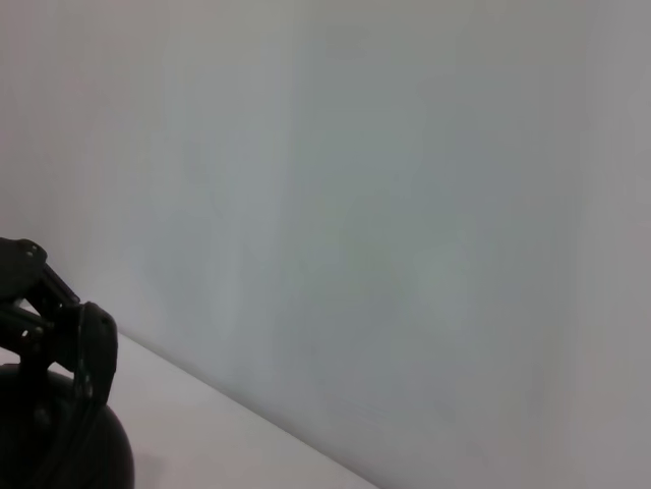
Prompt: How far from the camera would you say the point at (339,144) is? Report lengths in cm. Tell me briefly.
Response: Estimated at 48.4 cm.

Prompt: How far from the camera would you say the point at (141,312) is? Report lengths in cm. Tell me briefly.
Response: Estimated at 73.4 cm.

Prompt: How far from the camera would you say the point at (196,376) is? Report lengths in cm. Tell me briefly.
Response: Estimated at 67.9 cm.

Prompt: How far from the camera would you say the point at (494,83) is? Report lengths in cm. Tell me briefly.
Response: Estimated at 39.1 cm.

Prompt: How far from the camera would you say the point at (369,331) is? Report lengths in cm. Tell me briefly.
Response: Estimated at 49.6 cm.

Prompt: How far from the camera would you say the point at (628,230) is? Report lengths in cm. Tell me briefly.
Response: Estimated at 35.2 cm.

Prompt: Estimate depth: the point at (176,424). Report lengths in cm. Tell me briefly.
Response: About 57.0 cm.

